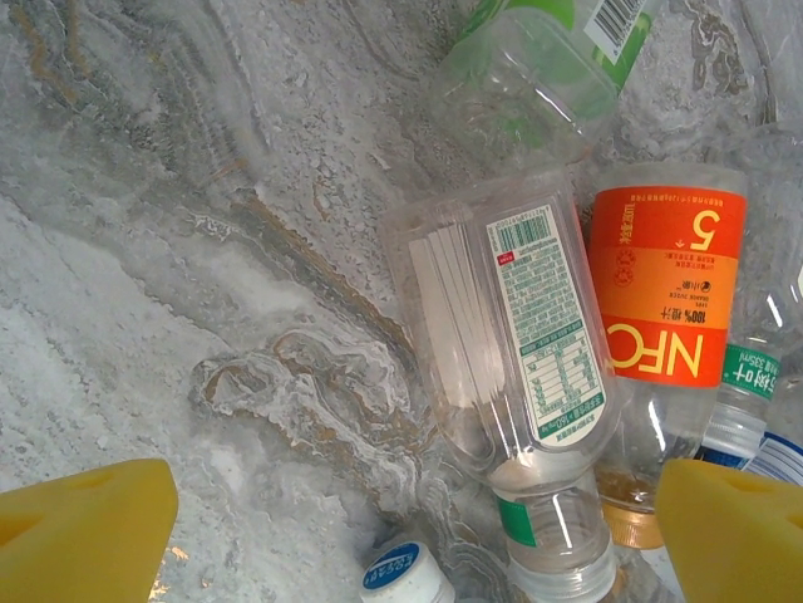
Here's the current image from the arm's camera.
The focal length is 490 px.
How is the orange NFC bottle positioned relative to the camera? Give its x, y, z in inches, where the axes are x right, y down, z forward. [3.9, -1.1, 7.3]
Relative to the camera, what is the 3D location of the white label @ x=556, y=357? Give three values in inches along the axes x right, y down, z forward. [1.9, 0.7, 6.2]
